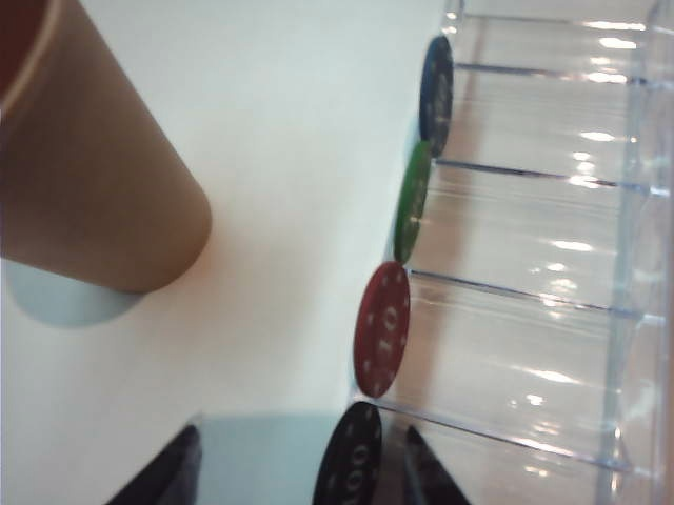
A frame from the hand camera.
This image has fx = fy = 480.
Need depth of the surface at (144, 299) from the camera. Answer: roughly 18 centimeters
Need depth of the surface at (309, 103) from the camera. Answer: roughly 20 centimeters
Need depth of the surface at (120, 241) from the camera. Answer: roughly 14 centimeters
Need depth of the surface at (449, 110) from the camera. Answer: roughly 17 centimeters
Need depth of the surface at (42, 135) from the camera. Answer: roughly 10 centimeters
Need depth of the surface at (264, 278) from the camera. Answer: roughly 17 centimeters
